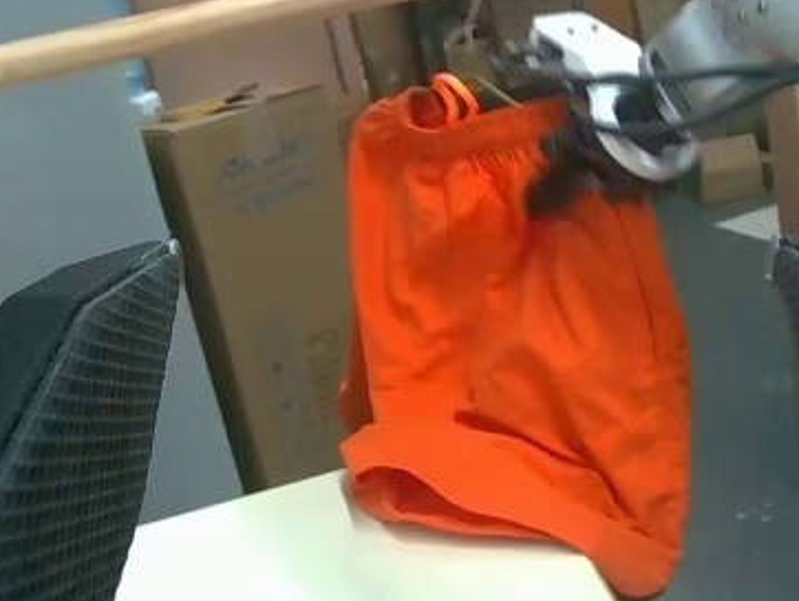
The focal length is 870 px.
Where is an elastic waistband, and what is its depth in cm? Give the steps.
Pixel: (396, 120)
Edges: (359, 118), (548, 133)
Size in pixels = √((548 − 359)² + (133 − 118)²) = 190 px
Real size ≈ 11.1 cm
Distance from the camera = focal length × real size ÷ size in pixels = 870 × 11.1 ÷ 190 = 50.8 cm
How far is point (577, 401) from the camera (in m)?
0.497
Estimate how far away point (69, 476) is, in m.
0.071
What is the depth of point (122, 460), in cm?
8.2
